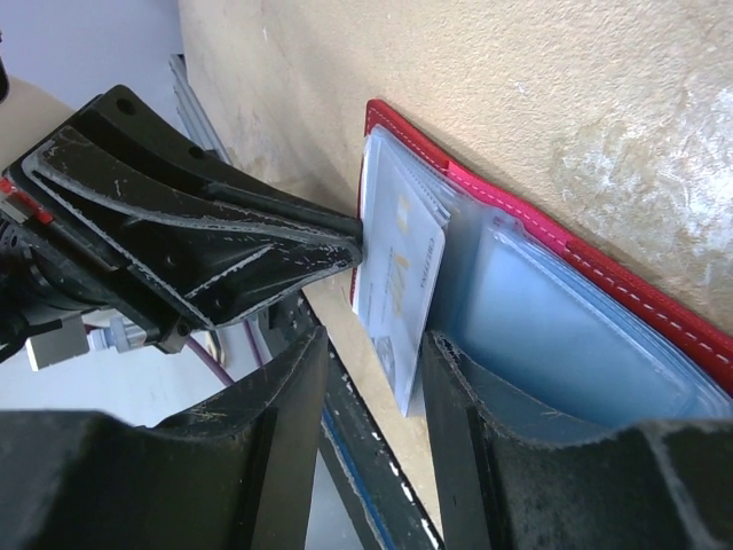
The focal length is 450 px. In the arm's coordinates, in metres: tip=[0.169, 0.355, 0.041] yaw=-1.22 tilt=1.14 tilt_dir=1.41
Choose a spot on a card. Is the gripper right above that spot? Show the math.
Card: at (402, 265)
Where the gripper would land: (405, 327)
Error right in the picture ~ -0.003 m
Error up in the picture ~ 0.022 m
Picture right, in the arm's axes = (cos(yaw), sin(yaw)) = (cos(-1.22), sin(-1.22)) = (0.344, -0.939)
Picture up, in the arm's axes = (-sin(yaw), cos(yaw)) = (0.939, 0.344)
Move = error right * picture right + error up * picture up = -0.003 * (0.344, -0.939) + 0.022 * (0.939, 0.344) = (0.020, 0.010) m
New position = tip + move = (0.169, 0.355) + (0.020, 0.010) = (0.189, 0.365) m
Distance to move = sqrt(0.020**2 + 0.010**2) = 0.022 m
Lined up (within 0.02 m)? 0.022 >= 0.02, so no
